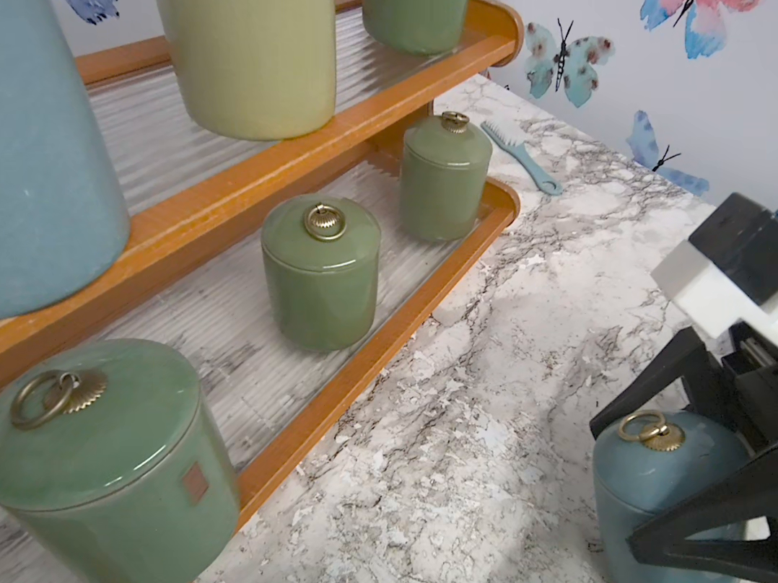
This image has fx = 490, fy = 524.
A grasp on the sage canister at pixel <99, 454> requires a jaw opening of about 10.7 cm.
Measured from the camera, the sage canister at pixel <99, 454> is 17.4 cm away.
